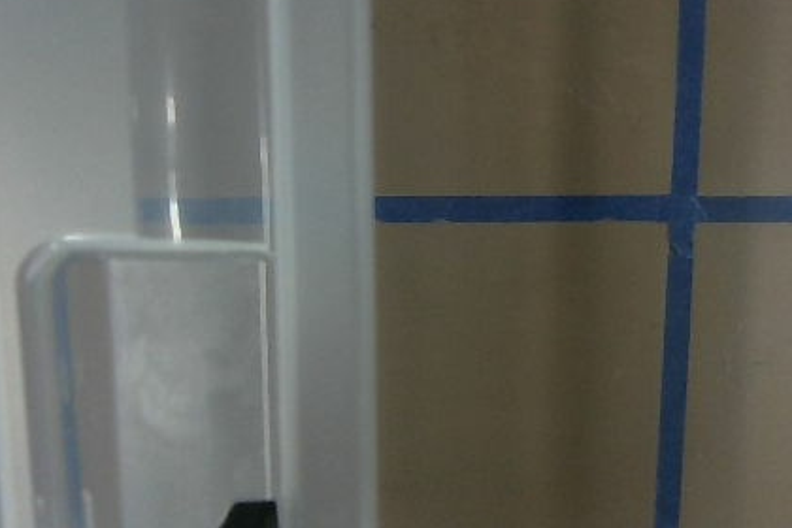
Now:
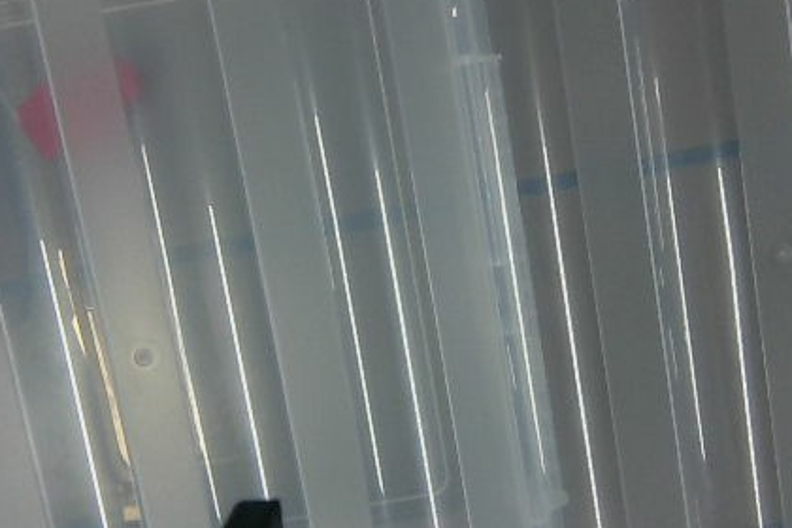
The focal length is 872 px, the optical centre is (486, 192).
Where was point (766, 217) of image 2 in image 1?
[510, 324]
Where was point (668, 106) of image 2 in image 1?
[381, 124]
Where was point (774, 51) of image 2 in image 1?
[563, 69]
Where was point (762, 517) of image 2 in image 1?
out of view
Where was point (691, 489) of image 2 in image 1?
out of view
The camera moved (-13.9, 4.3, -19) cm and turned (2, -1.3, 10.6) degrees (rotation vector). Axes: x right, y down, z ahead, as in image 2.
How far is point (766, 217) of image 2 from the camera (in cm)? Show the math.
Same point in image 1: (510, 324)
Lens distortion: small
With the camera's turn undone = (510, 324) rotated by (-2, 1.3, -10.6) degrees = (557, 347)
Disparity in x = 557 − 766 = -209 px
Pixels from centre = 557 − 486 = 71 px
Depth = (focal length × move right − pixels from centre × move ahead) ÷ disparity = (872 × (-13.9) − 71 × (-19)) ÷ (-209) = (-12120.8 − (-1349)) ÷ (-209) = -10771.8 ÷ (-209) = 51.5 cm
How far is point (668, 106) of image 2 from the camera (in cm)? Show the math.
Same point in image 1: (381, 124)
Lens distortion: small
With the camera's turn undone = (381, 124) rotated by (-2, 1.3, -10.6) degrees = (393, 173)
Disparity in x = 393 − 668 = -275 px
Pixels from centre = 393 − 486 = -93 px
Depth = (focal length × move right − pixels from centre × move ahead) ÷ disparity = (872 × (-13.9) − (-93) × (-19)) ÷ (-275) = (-12120.8 − 1767) ÷ (-275) = -13887.8 ÷ (-275) = 50.5 cm
